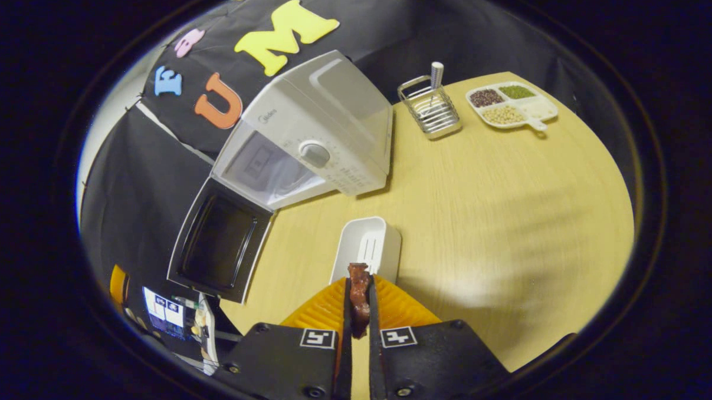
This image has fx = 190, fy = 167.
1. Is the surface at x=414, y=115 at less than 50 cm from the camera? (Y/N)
Y
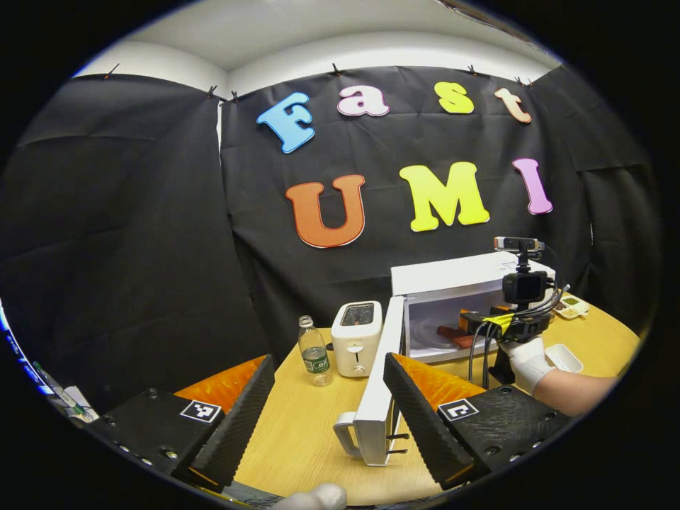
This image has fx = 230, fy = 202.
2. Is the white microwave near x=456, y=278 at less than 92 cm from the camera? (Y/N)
Y
